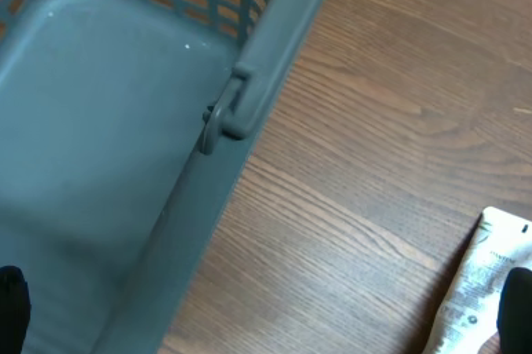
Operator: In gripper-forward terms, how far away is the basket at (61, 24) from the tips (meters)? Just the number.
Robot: 0.355
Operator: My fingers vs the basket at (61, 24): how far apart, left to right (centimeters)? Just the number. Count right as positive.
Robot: -18.8
